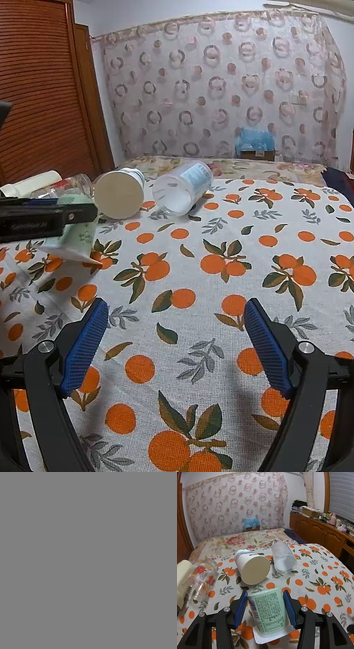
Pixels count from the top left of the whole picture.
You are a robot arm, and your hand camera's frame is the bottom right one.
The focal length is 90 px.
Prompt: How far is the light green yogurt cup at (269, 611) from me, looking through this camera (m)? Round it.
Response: 0.10 m

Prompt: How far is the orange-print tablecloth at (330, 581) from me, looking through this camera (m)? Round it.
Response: 0.20 m

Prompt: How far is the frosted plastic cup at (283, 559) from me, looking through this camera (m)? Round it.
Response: 0.22 m

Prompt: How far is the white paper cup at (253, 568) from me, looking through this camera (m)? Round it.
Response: 0.18 m

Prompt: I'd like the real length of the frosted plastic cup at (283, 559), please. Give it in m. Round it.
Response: 0.09 m

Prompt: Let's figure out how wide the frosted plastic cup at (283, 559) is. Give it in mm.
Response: 53 mm

